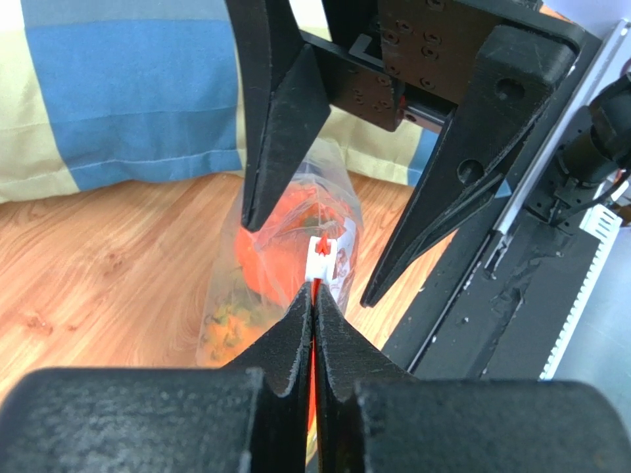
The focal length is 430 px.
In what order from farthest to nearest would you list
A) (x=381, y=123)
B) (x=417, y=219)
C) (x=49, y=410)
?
1. (x=381, y=123)
2. (x=417, y=219)
3. (x=49, y=410)

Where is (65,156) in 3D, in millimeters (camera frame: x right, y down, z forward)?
(-220, -70, 373)

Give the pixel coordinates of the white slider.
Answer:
(317, 259)

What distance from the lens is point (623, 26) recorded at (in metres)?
0.667

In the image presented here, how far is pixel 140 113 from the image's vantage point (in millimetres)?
369

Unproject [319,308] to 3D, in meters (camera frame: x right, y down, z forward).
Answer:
(0.001, 0.020, 0.121)

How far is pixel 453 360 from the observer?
1.463ft

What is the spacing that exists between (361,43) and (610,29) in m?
0.717

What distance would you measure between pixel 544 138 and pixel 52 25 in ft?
1.850

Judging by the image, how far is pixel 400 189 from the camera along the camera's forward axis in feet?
1.667

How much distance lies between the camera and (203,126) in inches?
15.66

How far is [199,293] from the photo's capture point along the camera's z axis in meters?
0.434

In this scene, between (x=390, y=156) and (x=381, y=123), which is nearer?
(x=381, y=123)

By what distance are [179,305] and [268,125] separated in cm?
30.1

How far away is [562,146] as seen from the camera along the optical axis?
0.549 metres

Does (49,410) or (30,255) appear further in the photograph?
(30,255)

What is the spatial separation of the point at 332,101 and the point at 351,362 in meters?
0.162

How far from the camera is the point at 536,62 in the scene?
0.108m
